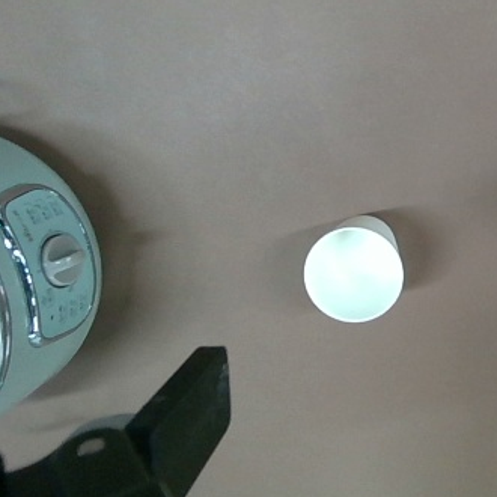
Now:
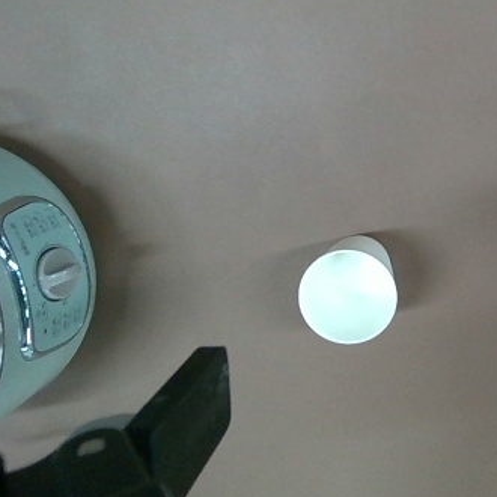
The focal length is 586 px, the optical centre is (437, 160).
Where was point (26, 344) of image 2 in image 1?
[33, 331]
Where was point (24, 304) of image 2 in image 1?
[30, 293]
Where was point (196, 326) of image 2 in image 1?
[203, 311]
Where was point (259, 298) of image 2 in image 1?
[265, 282]
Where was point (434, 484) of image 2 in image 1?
[447, 462]
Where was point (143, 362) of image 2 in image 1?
[152, 348]
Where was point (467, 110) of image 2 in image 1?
[468, 85]
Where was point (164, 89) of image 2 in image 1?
[163, 74]
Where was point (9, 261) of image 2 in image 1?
[14, 249]
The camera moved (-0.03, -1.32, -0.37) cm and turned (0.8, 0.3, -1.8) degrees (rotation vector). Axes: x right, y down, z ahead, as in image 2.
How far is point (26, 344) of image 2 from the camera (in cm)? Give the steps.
Same point in image 1: (33, 331)
Lens distortion: too large to triangulate
Estimated depth ~ 42.2 cm
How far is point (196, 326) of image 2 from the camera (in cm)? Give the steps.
Same point in image 1: (203, 311)
Lens distortion: small
Corrected for the turn = (203, 311) rotated by (-0.8, -0.3, 1.8) degrees = (194, 313)
Disparity in y = 313 - 326 = -13 px
Pixels from centre = 313 - 160 = 153 px
Depth = (focal length * move down - pixels from centre * move ahead) / disparity = (586 * (-1.32) - 153 * (-0.37)) / (-13) = (-773.52 - (-56.61)) / (-13) = -716.91 / (-13) = 55.1 cm
